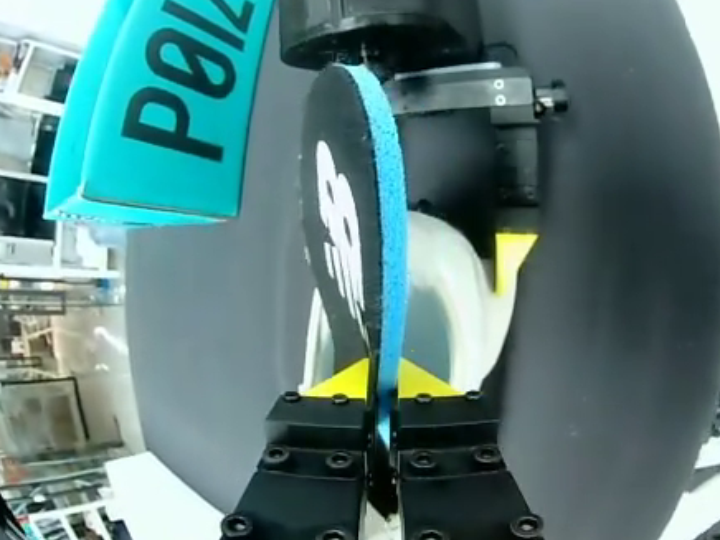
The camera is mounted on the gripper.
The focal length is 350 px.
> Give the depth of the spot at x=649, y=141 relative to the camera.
5.7 in.
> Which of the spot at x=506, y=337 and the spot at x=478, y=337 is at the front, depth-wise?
The spot at x=478, y=337.
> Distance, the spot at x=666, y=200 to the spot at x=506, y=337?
5.1 in.
